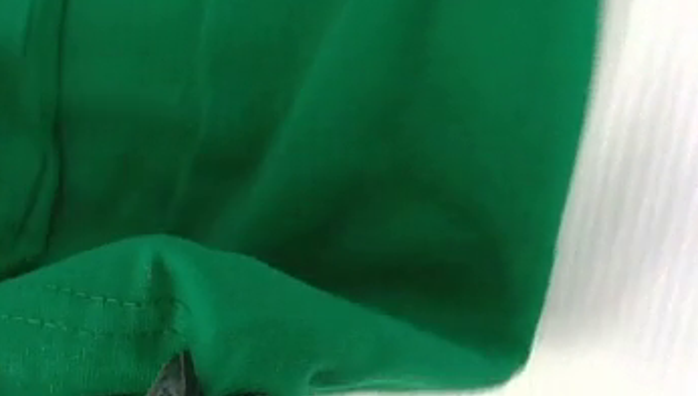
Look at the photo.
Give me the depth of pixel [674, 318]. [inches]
8.2
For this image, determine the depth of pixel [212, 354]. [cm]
14.2
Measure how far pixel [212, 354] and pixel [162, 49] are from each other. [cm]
12.1
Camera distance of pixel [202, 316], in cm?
14.8
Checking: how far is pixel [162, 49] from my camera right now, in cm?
23.8
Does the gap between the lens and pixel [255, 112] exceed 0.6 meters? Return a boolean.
False
